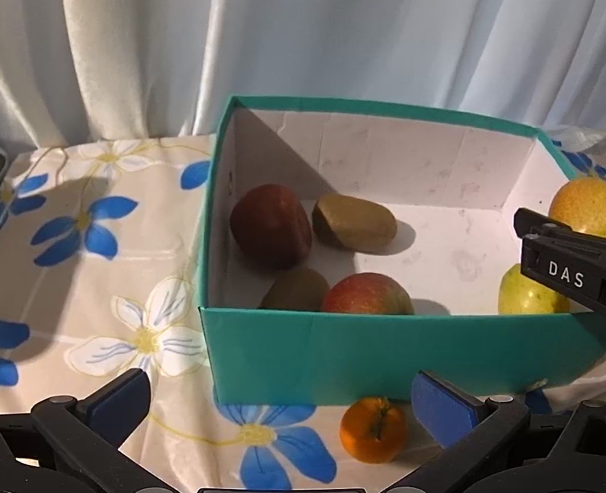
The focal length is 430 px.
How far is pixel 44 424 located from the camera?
74 mm

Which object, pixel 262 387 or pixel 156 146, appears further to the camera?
pixel 156 146

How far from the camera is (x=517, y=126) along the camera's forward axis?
34.6 centimetres

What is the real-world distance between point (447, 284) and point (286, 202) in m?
0.153

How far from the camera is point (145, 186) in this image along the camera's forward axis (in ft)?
1.310

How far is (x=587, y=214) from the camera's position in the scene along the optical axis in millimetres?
195

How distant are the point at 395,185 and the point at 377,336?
0.226 m

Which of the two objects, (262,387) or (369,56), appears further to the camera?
(369,56)

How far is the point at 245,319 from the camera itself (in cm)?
18.6

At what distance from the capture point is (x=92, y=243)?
343mm

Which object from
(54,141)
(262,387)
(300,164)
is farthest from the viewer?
(54,141)

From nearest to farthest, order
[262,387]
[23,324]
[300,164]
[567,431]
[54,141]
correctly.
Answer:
[567,431] → [262,387] → [23,324] → [300,164] → [54,141]

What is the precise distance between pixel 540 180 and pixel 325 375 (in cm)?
27.7

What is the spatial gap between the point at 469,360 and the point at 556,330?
5.5 centimetres

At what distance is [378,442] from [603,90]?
2.141ft

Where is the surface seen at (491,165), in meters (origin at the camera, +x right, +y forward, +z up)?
(0.181, 0.379, 0.079)

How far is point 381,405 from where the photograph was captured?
23.0 centimetres

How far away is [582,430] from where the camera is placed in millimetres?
72

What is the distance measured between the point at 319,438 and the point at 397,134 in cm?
25.0

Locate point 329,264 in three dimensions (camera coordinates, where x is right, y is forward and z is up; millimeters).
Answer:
(22, 348, -15)

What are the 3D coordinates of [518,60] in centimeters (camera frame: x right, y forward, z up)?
(28.3, 47.2, 24.5)

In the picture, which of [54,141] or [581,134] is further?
[581,134]

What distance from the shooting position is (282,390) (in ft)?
0.798
